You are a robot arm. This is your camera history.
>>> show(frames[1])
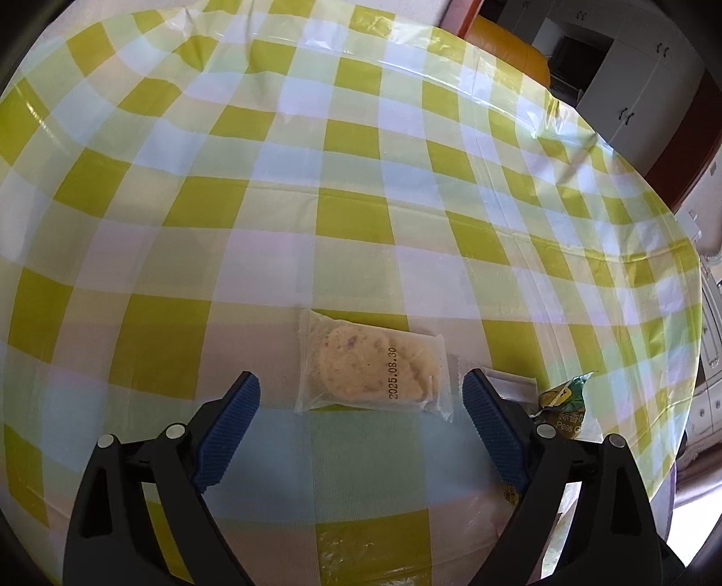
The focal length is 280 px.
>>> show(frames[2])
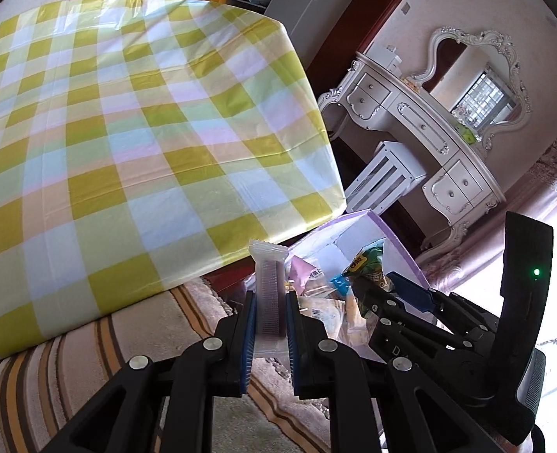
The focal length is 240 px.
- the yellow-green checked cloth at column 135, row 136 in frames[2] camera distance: 238 mm
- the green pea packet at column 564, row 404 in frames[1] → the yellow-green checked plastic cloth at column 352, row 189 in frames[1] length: 221 mm
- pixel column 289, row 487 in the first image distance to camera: 102 mm
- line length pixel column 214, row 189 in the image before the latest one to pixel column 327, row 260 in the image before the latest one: 110 mm
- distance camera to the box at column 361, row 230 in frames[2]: 441 mm
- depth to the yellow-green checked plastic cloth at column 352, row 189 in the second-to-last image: 217 mm
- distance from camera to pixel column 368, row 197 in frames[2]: 1236 mm
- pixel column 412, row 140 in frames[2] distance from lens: 1352 mm
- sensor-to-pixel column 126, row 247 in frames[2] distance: 168 mm
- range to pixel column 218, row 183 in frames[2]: 252 mm
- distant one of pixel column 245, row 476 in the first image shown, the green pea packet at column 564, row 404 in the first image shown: the green pea packet at column 564, row 404 in the first image shown
